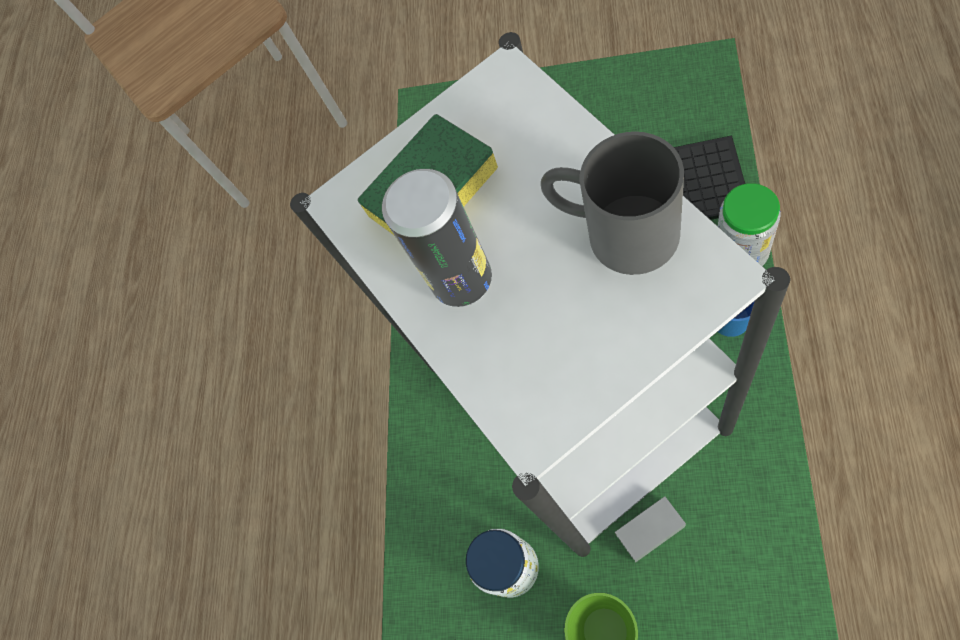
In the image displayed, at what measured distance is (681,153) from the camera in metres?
1.18

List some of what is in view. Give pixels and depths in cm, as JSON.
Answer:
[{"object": "jar", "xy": [751, 219], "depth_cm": 100.0}]

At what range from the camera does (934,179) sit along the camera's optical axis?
1912 millimetres

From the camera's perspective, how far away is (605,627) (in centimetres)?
97.7

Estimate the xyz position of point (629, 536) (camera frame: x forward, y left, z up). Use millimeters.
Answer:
(981, -189, -273)

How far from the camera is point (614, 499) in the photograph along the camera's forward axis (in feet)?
3.37

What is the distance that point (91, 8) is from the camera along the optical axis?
2790 millimetres

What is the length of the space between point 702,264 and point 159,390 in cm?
188.4

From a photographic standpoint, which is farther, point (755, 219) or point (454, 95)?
point (755, 219)

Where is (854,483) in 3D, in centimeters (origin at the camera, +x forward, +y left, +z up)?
(170.0, -81.8, -35.7)

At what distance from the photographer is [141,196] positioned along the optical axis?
2421 millimetres

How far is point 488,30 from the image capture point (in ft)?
7.79

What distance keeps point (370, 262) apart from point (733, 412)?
493mm

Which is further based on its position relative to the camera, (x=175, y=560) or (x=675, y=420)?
(x=175, y=560)

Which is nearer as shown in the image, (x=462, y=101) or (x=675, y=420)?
(x=462, y=101)

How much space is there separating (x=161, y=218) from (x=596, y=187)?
207.0 cm

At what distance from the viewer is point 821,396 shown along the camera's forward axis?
5.842 ft

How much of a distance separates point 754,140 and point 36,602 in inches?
87.21
